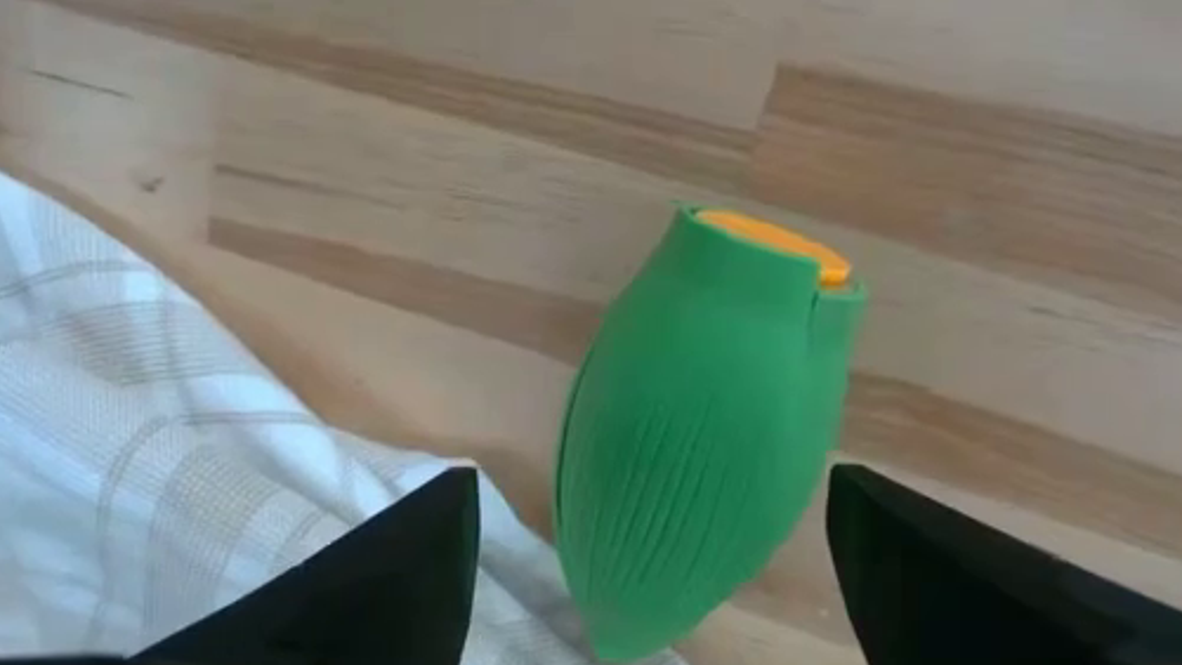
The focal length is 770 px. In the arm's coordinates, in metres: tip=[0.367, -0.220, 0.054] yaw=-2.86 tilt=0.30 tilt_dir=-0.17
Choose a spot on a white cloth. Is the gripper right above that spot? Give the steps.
White cloth: pixel (86, 472)
Spot straight below the gripper: (683, 455)
Error right in the picture ≈ -0.130 m
Error up in the picture ≈ -0.018 m
Picture right, in the arm's axes = (cos(yaw), sin(yaw)) = (cos(-2.86), sin(-2.86)) = (-0.961, -0.278)
Picture up, in the arm's axes = (-sin(yaw), cos(yaw)) = (0.278, -0.961)
Move = error right × picture right + error up × picture up = -0.130 × (-0.961, -0.278) + (-0.018) × (0.278, -0.961) = (0.120, 0.053) m
Target = tip + move = (0.367, -0.220) + (0.120, 0.053) = (0.487, -0.167) m
Length of the move = √(0.120² + 0.053²) = 0.131 m
Lined up (within 0.02 m)? 0.131 ≥ 0.02, so no
